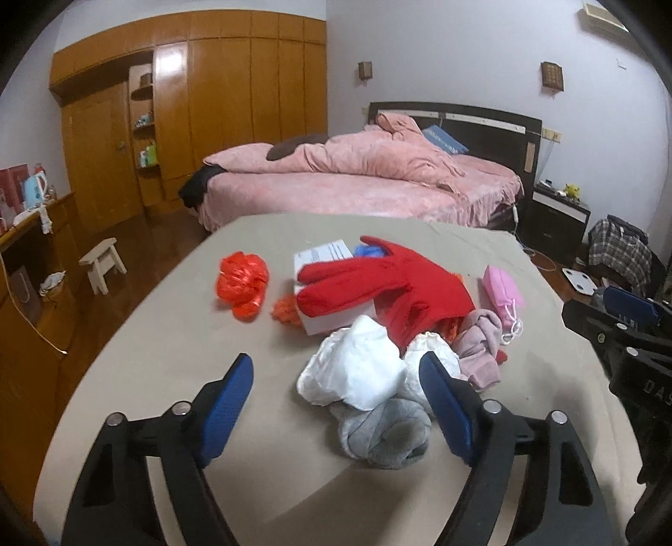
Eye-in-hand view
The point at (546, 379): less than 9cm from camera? no
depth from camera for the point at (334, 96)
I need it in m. Maybe 2.867m.
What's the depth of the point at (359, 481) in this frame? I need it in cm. About 12.3cm.
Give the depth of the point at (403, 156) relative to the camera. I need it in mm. The point at (403, 156) sits about 977mm away.
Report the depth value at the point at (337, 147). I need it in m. About 1.077m.
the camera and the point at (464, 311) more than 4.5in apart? yes
